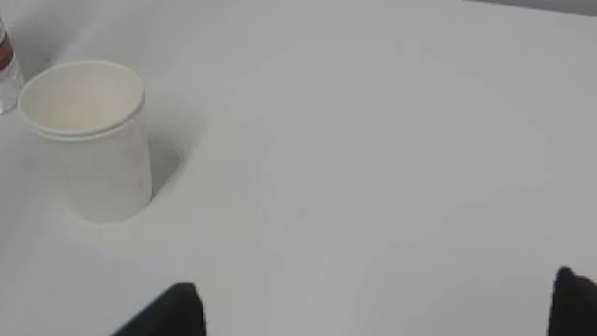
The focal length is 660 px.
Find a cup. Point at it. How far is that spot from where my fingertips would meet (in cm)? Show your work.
Where the fingertips would meet: pixel (378, 321), depth ~ 12.1 cm
Cup: pixel (81, 106), depth ~ 44.6 cm
Ahead = object depth - fingertip depth = 44.6 - 12.1 = 32.5 cm
Right of the fingertips ~ -20.2 cm
Down from the fingertips ~ -7.7 cm
Total distance = sqrt(ahead**2 + right**2 + down**2) = sqrt(32.5**2 + (-20.2)**2 + (-7.7)**2) = 39.0 cm
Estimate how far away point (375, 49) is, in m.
0.640
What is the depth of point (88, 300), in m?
0.416
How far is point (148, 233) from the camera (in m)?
0.457
